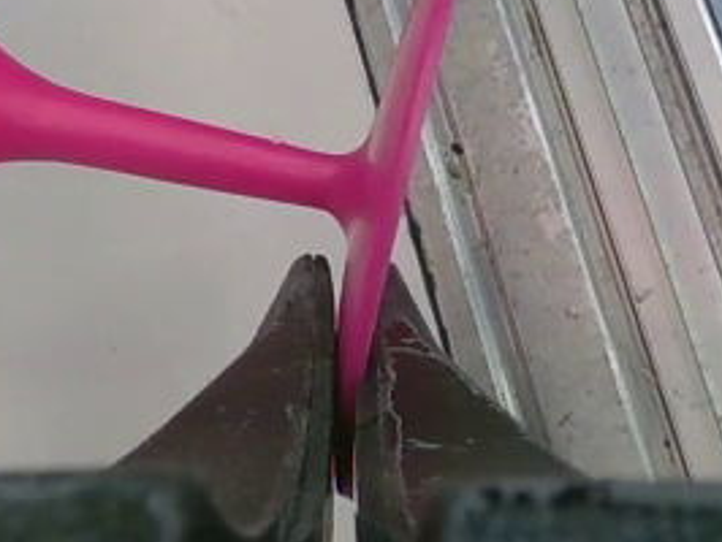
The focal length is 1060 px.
ok so the spot at (25, 82) and the spot at (582, 340), which one is further away from the camera in this shot
Answer:
The spot at (582, 340), it's more distant.
distance from camera to the spot at (172, 329) in cm?
Answer:
That's 31.6 centimeters.
Along the viewing direction, how far away is the spot at (422, 291) in cm?
Answer:
Looks like 28.5 centimeters.
Let me check the distance from the spot at (229, 82) to the spot at (25, 82). In cm, please.
Answer:
18.0 centimeters
depth of the spot at (465, 166)
In cm, please.
Answer:
Estimated at 28.1 centimeters.
